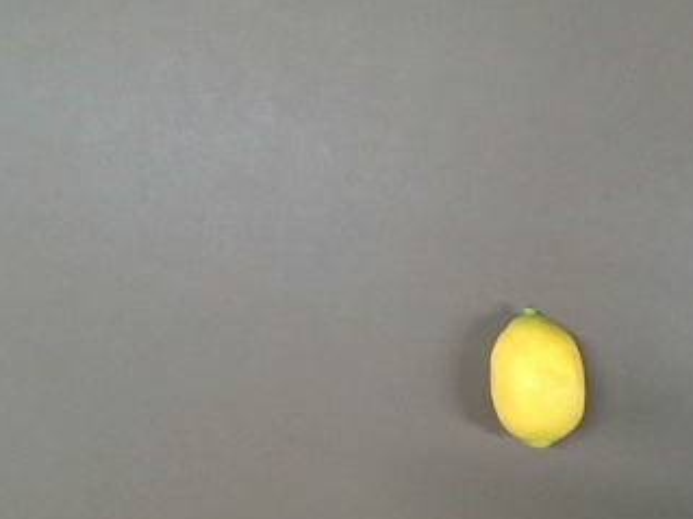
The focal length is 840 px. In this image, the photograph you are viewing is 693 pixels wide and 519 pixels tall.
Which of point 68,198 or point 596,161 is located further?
point 68,198

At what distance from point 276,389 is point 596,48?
33.5cm

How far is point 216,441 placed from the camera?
0.622 m

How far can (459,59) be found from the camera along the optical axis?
604mm

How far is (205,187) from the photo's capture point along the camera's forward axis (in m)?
0.623

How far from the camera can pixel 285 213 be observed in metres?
0.617

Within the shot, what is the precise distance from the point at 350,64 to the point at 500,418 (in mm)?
272

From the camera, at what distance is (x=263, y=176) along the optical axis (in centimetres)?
61.8

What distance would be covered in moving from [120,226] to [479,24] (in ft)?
0.982

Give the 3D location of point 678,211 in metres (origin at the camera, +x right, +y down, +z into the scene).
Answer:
(0.235, -0.034, 0.587)

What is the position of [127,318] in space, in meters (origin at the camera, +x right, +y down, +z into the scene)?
(-0.162, 0.044, 0.629)

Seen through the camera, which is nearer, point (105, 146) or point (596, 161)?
point (596, 161)

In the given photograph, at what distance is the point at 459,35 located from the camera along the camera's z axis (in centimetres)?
60.4

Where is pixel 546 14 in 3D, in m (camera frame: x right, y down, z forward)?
(0.142, -0.175, 0.598)

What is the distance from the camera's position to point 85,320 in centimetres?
63.2

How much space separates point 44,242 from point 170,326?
0.114 m

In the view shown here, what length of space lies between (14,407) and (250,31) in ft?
1.085

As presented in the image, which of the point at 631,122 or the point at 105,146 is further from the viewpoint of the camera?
the point at 105,146

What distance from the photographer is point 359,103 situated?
0.611 meters

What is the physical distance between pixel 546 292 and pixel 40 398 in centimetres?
38.2

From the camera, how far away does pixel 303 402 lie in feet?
2.017
